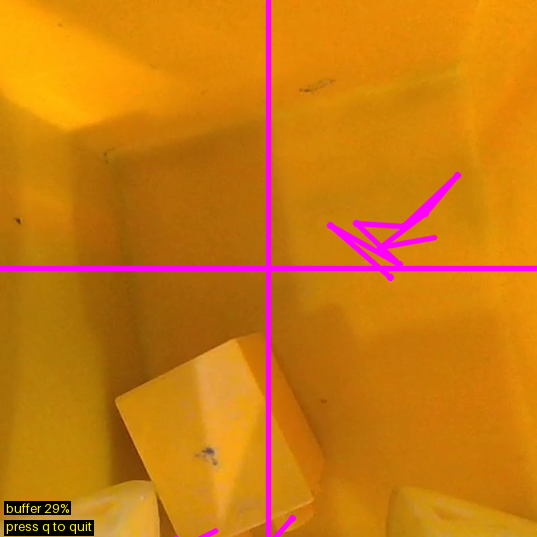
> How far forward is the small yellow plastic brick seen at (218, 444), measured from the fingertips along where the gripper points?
Approximately 22 millimeters.
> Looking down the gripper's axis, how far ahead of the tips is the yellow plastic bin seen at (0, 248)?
Approximately 28 millimeters.
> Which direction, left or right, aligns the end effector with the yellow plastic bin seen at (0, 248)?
Left.
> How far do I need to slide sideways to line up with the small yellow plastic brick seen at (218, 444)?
12 millimeters left.
